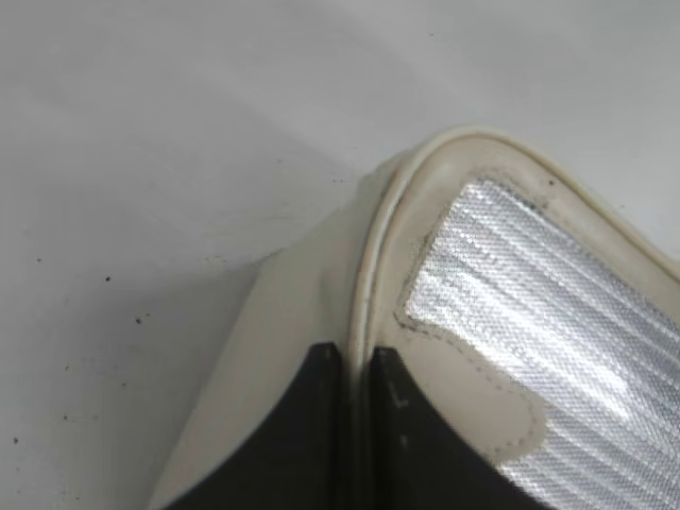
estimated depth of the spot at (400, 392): 3.6 in.
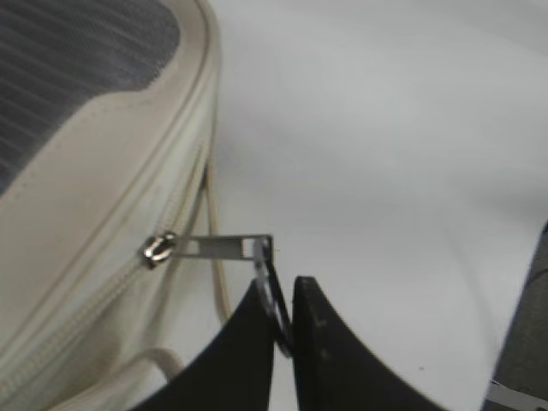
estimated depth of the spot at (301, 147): 11.0 in.
